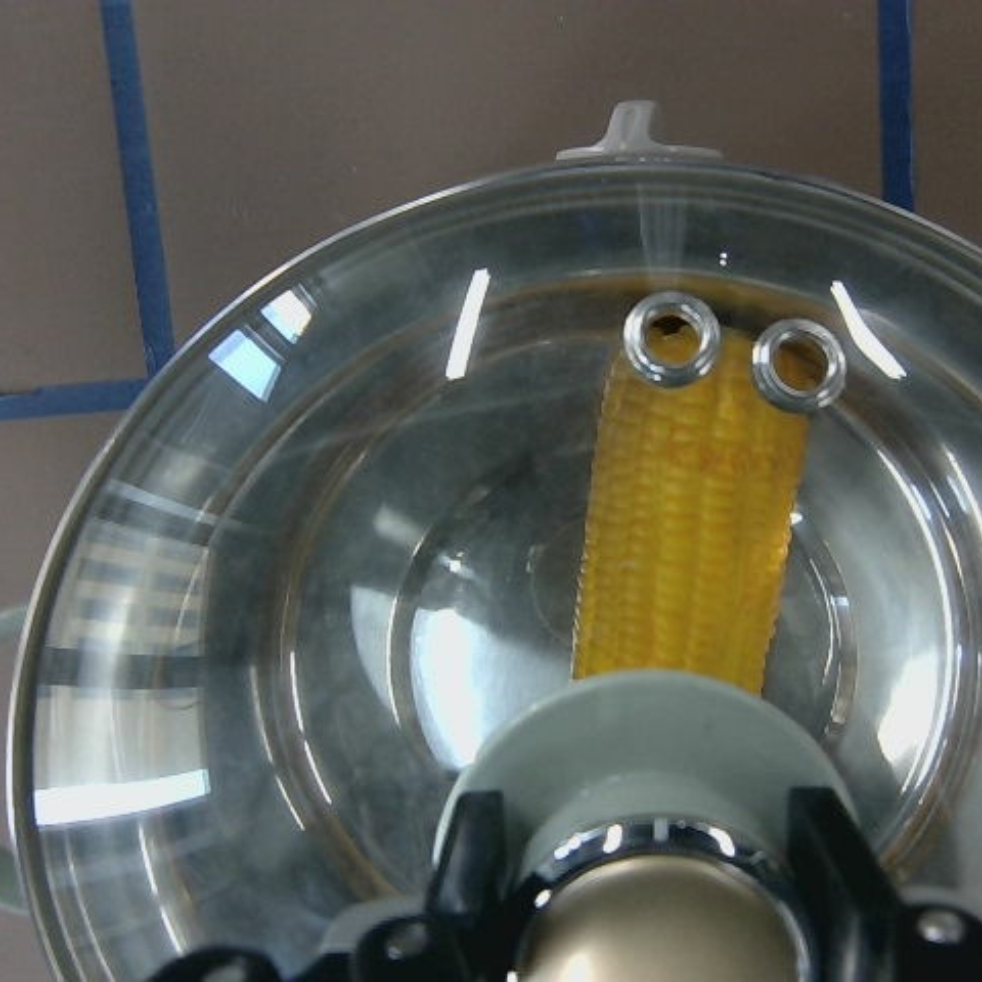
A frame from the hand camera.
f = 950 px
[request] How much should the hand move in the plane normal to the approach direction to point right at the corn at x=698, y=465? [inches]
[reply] It's 0.6 inches right and 2.3 inches up.
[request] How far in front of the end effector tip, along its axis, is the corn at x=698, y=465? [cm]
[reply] 6.2 centimeters from the fingertips.
